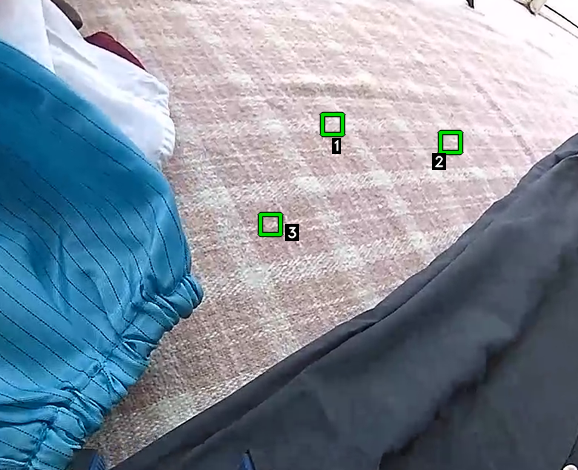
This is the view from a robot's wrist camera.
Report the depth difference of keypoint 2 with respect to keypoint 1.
Approx. 7 cm
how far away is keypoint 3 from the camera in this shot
Approx. 25 cm
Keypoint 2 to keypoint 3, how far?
Approx. 24 cm
